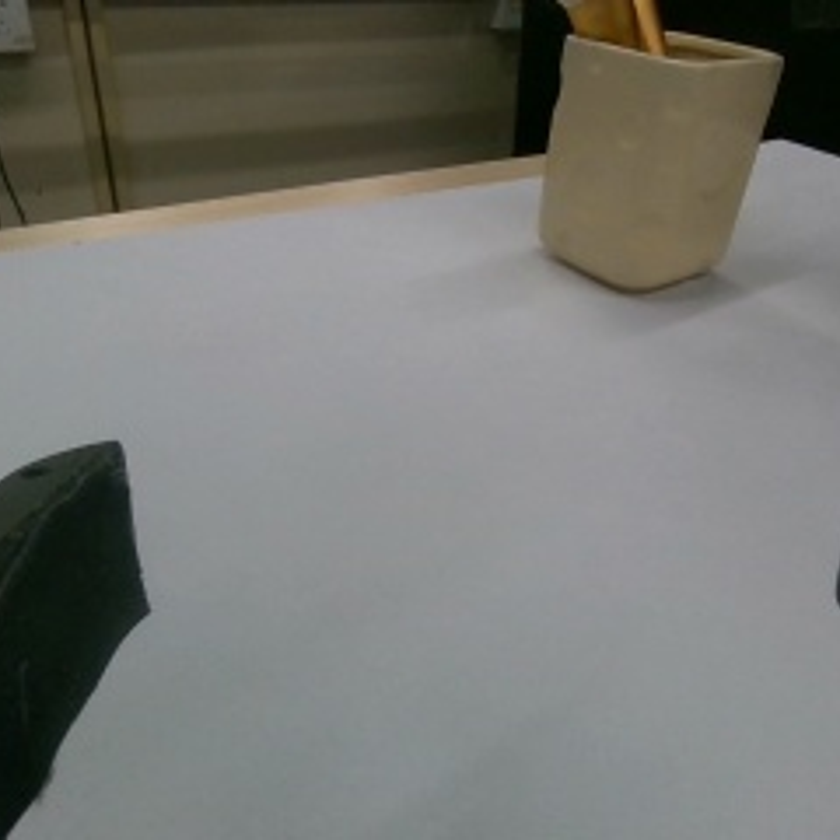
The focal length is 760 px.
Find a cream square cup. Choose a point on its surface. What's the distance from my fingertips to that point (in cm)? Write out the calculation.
Where the fingertips would meet: at (483, 464), depth ≈ 11.2 cm
Cream square cup: at (663, 113), depth ≈ 32.7 cm
Forward = object depth - fingertip depth = 32.7 - 11.2 = 21.5 cm
Right of the fingertips ≈ 9.9 cm
Down from the fingertips ≈ -13.9 cm
Total distance = √(forward² + right² + down²) = √(21.5² + 9.9² + (-13.9)²) = 27.4 cm
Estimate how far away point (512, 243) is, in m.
0.43
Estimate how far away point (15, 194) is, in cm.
134.2
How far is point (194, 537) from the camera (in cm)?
22.3
